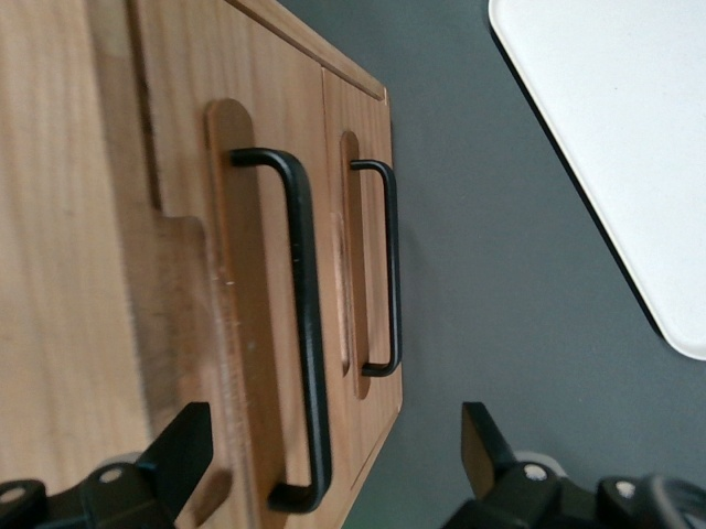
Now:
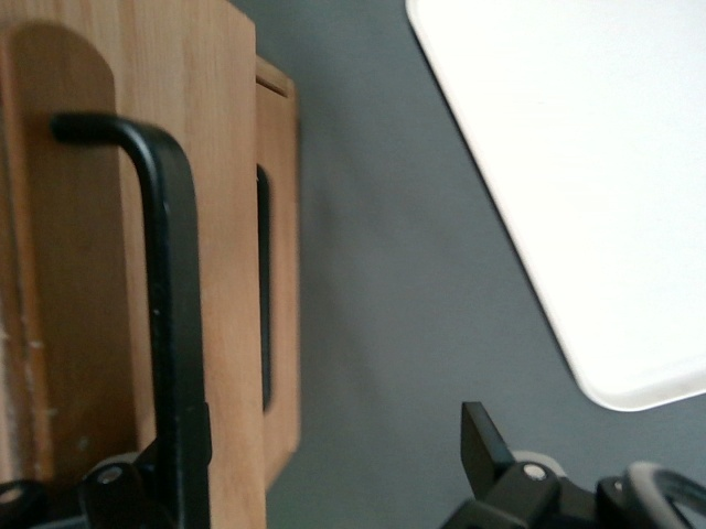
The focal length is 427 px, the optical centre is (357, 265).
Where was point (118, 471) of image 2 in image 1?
on the gripper
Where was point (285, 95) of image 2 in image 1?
[380, 100]
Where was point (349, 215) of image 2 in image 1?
[441, 202]
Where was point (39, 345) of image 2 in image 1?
moved
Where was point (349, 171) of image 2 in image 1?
[439, 163]
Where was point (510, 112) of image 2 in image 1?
[589, 99]
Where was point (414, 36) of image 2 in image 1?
[495, 39]
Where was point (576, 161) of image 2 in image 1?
[654, 138]
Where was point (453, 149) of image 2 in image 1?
[536, 136]
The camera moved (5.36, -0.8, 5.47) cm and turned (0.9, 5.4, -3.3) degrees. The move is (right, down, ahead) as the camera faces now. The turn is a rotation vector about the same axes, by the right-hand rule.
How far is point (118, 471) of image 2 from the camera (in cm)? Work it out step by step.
Same point in image 1: it moves with the camera, so can't triangulate
Estimated depth: about 9.8 cm
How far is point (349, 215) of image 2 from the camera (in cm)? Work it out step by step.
Same point in image 1: (441, 202)
Lens distortion: small
With the camera's turn undone = (441, 202) rotated by (-0.9, -5.4, 3.3) degrees = (403, 213)
Disparity in x = 403 - 349 = 54 px
Pixels from centre = 403 - 357 = 46 px
Depth = (focal length * move right - pixels from centre * move ahead) / disparity = (427 * 5.36 - 46 * 5.47) / 54 = (2288.72 - 251.62) / 54 = 2037.1 / 54 = 37.7 cm
